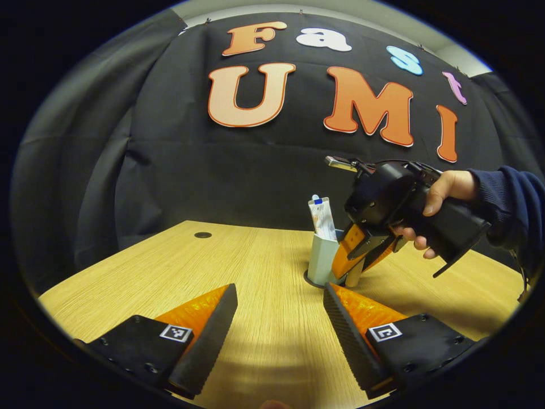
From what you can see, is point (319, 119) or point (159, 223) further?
point (159, 223)

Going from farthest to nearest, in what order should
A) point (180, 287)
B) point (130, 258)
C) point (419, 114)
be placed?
point (419, 114), point (130, 258), point (180, 287)

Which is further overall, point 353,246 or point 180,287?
point 180,287

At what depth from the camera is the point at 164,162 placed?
0.645 m

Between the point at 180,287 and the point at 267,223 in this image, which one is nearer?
the point at 180,287

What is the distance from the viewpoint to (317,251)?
325 mm

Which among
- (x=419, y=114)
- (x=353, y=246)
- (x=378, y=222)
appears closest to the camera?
(x=378, y=222)

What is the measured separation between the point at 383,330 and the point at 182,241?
56.4 cm

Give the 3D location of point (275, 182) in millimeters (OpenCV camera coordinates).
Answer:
(11, -92, 652)

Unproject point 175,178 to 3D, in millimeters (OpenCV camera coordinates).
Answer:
(-402, -123, 668)

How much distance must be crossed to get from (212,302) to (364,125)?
71.6cm

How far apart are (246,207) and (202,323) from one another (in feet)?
2.029

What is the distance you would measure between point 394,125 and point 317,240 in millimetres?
621

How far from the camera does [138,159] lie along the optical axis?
2.071ft

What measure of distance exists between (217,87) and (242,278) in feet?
2.385

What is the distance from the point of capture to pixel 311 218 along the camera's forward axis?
2.275ft

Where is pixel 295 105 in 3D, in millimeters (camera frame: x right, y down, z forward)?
(77, -395, 551)

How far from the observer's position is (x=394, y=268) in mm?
371

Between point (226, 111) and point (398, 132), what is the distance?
26.38 inches

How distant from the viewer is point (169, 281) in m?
0.293

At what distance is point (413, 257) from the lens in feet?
1.395

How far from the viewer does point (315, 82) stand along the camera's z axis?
20.16 inches

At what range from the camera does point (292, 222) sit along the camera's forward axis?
2.310 feet
